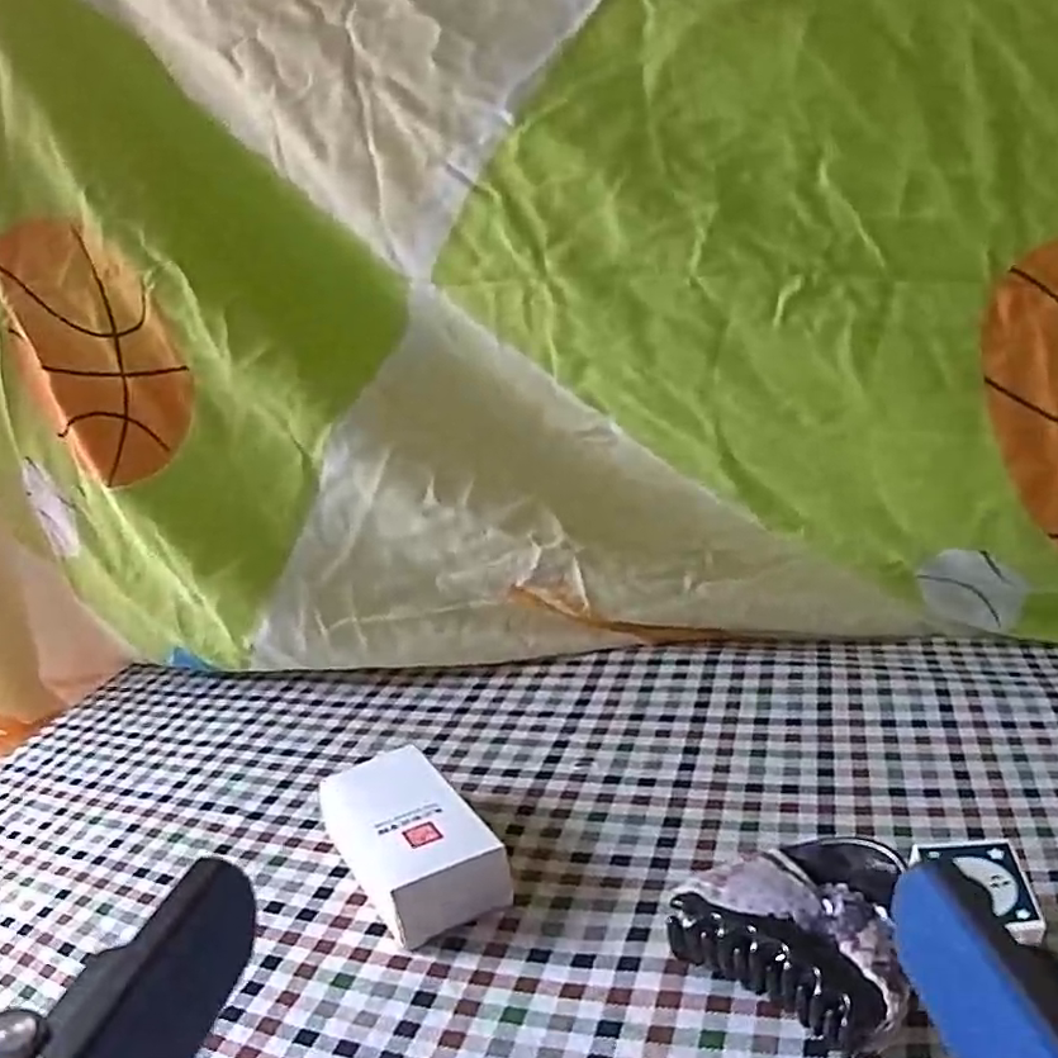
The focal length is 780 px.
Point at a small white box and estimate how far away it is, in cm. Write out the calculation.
Location: (413, 843)
Endpoints: (358, 881), (469, 807)
Apparent size = √((469 - 358)² + (881 - 807)²) = 133 px
Actual size ≈ 4.4 cm
Depth = focal length · actual size / apparent size = 780 · 4.4 / 133 = 25.8 cm
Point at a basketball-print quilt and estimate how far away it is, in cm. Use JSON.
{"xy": [441, 219], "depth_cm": 29.9}
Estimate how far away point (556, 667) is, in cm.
40.0
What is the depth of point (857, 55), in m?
0.233
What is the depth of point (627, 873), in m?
0.255
